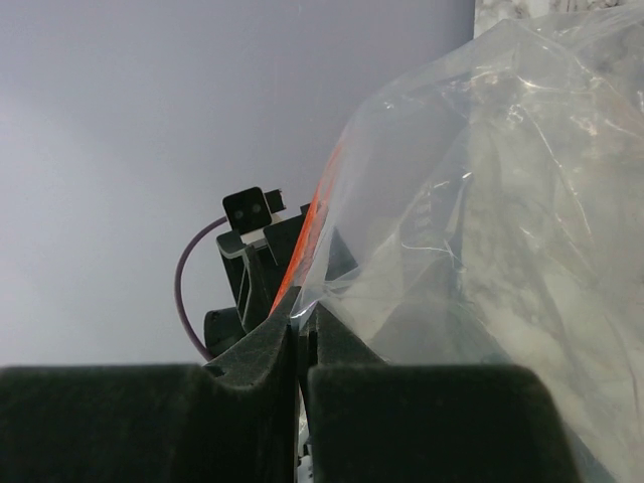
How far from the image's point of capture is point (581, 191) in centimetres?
35.1

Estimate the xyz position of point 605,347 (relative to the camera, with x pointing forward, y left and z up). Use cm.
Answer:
(37.5, -26.9, -10.0)

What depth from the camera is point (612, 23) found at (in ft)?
1.03

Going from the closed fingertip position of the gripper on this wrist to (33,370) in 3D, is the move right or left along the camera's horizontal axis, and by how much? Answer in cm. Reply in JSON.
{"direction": "left", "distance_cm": 1.9}

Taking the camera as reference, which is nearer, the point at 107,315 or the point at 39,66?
the point at 39,66

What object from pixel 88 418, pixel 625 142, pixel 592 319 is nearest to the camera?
pixel 88 418

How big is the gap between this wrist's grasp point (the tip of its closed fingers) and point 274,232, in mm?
222

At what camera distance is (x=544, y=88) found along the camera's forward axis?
0.35 metres

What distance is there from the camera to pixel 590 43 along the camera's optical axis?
1.073 ft

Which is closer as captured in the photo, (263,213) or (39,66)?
(263,213)

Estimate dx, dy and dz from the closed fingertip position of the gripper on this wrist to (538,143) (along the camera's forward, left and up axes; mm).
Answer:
(220, -209, 112)

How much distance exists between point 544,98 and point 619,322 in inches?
8.44

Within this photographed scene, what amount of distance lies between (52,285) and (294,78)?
1.839 feet

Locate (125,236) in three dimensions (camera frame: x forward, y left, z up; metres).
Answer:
(0.686, 0.346, 0.011)

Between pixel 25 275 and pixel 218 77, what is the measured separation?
19.27 inches

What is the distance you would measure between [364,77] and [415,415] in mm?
659

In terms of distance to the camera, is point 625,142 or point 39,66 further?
point 39,66

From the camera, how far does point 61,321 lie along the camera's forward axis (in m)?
0.73

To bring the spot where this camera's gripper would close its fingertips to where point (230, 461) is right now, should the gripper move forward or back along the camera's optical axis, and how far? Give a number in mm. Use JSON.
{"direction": "back", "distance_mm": 110}

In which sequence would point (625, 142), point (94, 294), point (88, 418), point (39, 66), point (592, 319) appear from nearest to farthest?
point (88, 418)
point (625, 142)
point (592, 319)
point (39, 66)
point (94, 294)

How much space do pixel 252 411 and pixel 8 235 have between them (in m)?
0.81

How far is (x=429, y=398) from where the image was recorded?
0.107ft

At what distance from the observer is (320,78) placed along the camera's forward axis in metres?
0.62

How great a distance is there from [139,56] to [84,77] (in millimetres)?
90

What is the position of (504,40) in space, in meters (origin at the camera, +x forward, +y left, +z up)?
(0.396, -0.183, 0.204)

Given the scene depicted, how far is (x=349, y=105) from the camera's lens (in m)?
0.64

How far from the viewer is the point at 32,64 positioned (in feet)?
1.89
